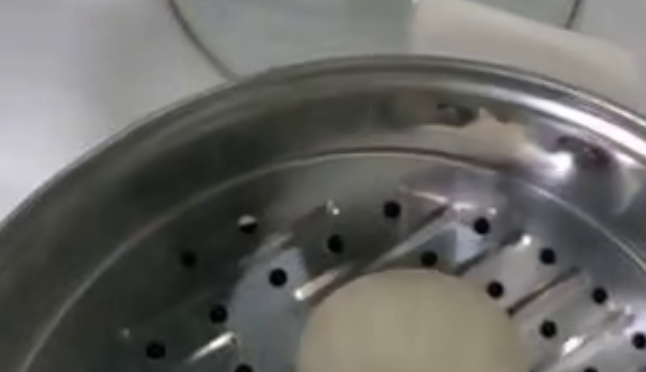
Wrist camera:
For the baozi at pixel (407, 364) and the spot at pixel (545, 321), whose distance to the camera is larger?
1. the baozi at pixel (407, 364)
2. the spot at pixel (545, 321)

2. the spot at pixel (545, 321)

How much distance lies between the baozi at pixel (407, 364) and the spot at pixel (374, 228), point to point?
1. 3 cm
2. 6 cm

2. 6 cm

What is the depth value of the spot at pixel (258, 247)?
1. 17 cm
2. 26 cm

2. 26 cm

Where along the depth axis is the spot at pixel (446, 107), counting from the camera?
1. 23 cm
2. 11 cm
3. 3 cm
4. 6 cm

1. 23 cm

